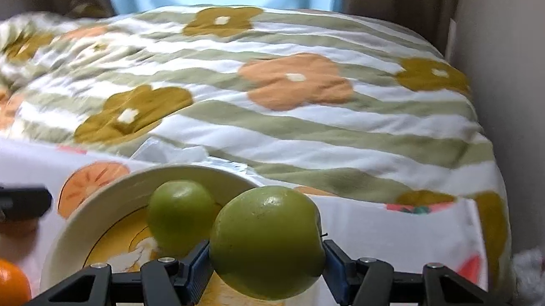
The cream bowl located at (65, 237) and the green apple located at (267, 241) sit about 19.0 cm from each other.
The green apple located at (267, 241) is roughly 4.6 cm across.
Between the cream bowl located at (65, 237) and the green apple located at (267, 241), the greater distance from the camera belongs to the cream bowl.
